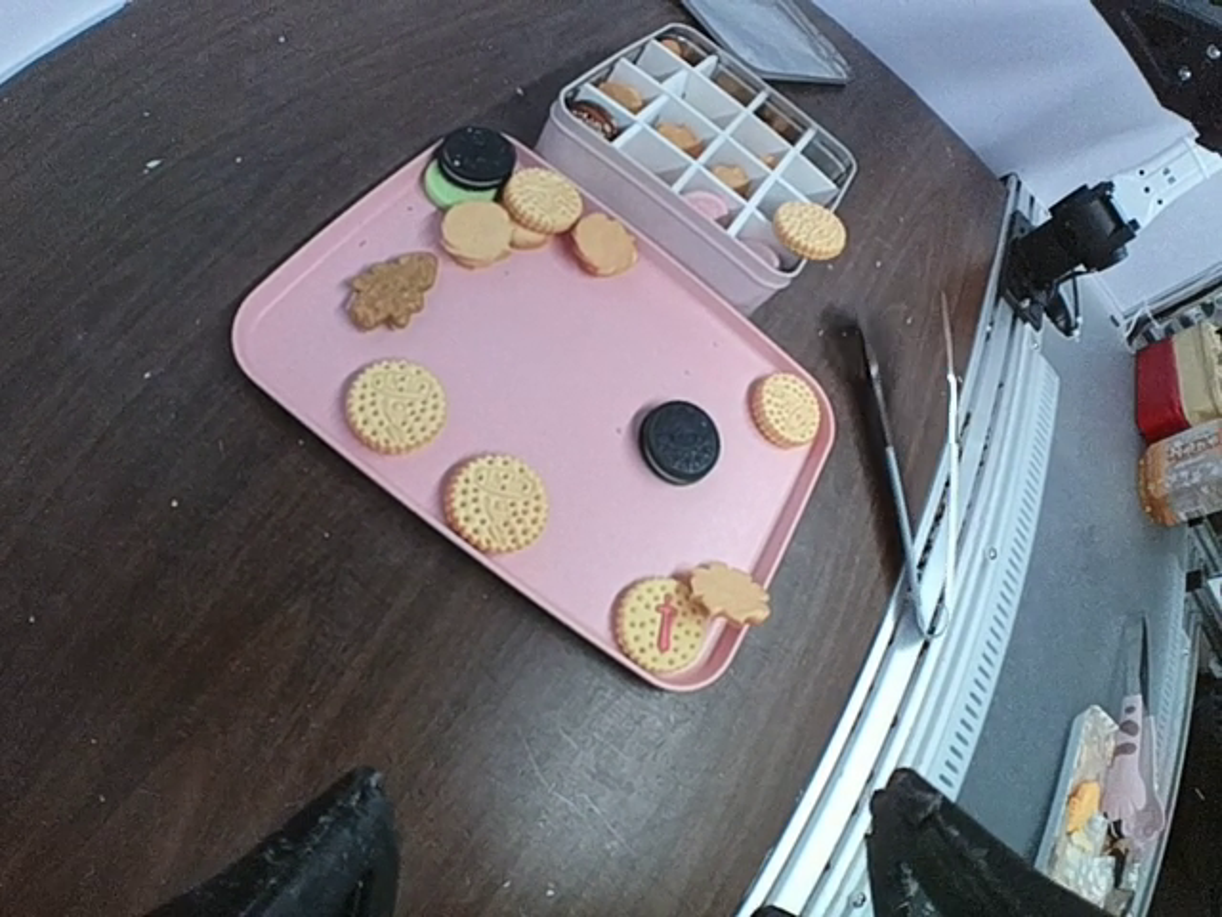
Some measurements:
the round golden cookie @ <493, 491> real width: 4.8 cm
